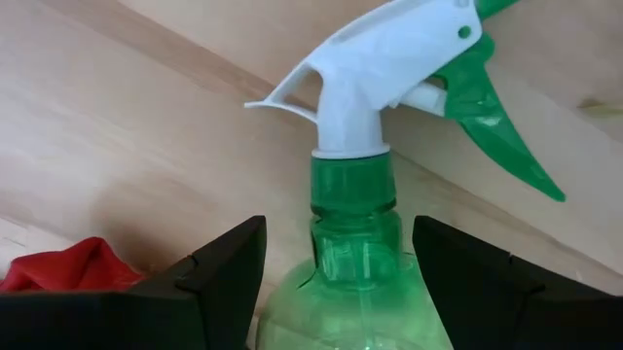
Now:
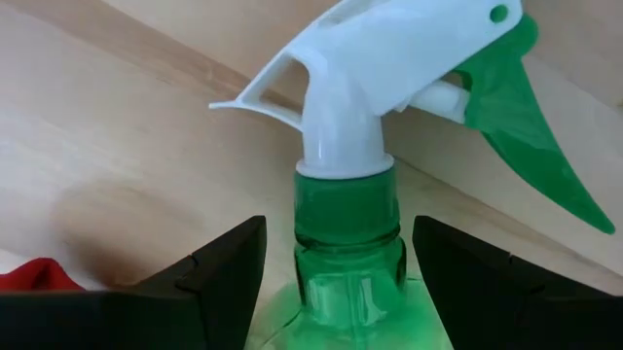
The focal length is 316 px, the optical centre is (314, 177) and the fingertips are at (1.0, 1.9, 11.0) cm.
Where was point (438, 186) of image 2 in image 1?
[429, 176]
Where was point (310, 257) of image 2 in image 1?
[322, 225]
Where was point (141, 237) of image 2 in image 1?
[175, 224]
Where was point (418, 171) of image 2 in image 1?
[413, 164]
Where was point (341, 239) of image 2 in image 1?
[347, 207]
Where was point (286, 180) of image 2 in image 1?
[304, 166]
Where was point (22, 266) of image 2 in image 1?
[77, 245]
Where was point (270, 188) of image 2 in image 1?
[291, 177]
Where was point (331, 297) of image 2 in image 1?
[339, 258]
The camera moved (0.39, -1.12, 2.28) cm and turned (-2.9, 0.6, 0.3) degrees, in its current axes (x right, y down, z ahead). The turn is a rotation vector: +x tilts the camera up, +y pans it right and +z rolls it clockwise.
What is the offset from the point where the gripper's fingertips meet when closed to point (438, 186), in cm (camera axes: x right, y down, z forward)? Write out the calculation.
Same point in image 1: (429, 176)
Lens distortion: small
Without the rotation = (429, 176) rotated by (2.9, -0.6, -0.3) degrees = (425, 159)
Disparity in y = 159 − 186 = -27 px
Pixels from centre = 159 − 177 = -18 px
Depth = (focal length × move down − pixels from centre × move ahead) ÷ disparity = (316 × (-1.12) − (-18) × 2.28) ÷ (-27) = (-353.92 − (-41.04)) ÷ (-27) = -312.88 ÷ (-27) = 11.6 cm
Right of the camera = (x − centre x) × depth ÷ focal length = (438 − 314) × 11.6 ÷ 316 = 4.6 cm
Down from the camera = (y − centre y) × depth ÷ focal length = (186 − 177) × 11.6 ÷ 316 = 0.3 cm
Offset = (right, down, depth) − fingertips = (4.6, 0.3, 11.6) − (1.0, 1.9, 11.0) = (3.6, -1.6, 0.6) cm
Between the fingers? maybe
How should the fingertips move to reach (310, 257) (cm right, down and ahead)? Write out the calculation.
Same point in image 1: (322, 225)
Lens distortion: small
Without the rotation = (322, 225) rotated by (2.9, -0.6, -0.3) degrees = (319, 209)
Disparity in y = 209 − 257 = -48 px
Pixels from centre = 209 − 177 = 32 px
Depth = (focal length × move down − pixels from centre × move ahead) ÷ disparity = (316 × (-1.12) − 32 × 2.28) ÷ (-48) = (-353.92 − 72.96) ÷ (-48) = -426.88 ÷ (-48) = 8.9 cm
Right of the camera = (x − centre x) × depth ÷ focal length = (310 − 314) × 8.9 ÷ 316 = -0.1 cm
Down from the camera = (y − centre y) × depth ÷ focal length = (257 − 177) × 8.9 ÷ 316 = 2.3 cm
Offset = (right, down, depth) − fingertips = (-0.1, 2.3, 8.9) − (1.0, 1.9, 11.0) = (-1.1, 0.4, -2.1) cm
Between the fingers? yes
